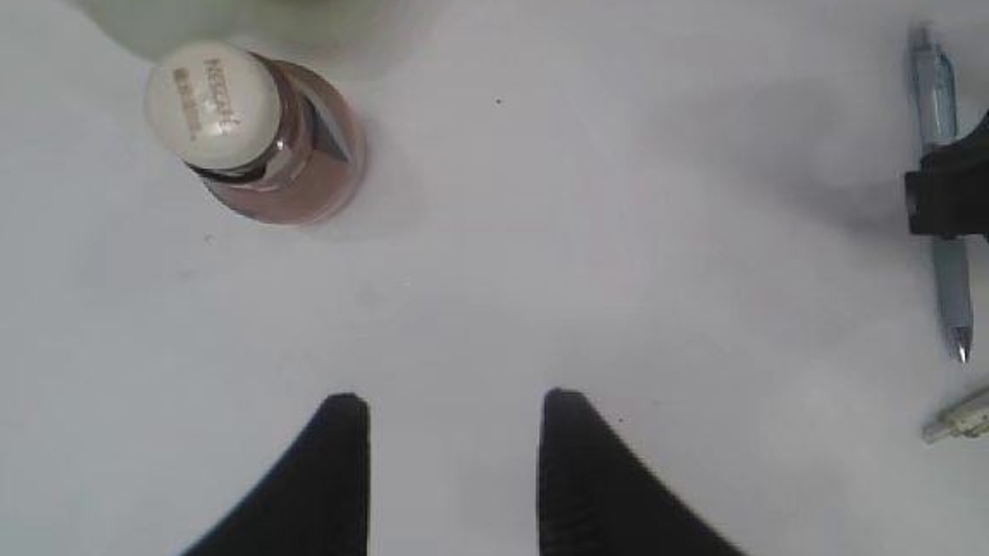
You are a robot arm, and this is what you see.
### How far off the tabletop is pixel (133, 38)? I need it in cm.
5.0

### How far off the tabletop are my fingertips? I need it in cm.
25.4

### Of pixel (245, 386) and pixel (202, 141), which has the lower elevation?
pixel (245, 386)

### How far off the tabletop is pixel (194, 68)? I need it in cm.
16.7

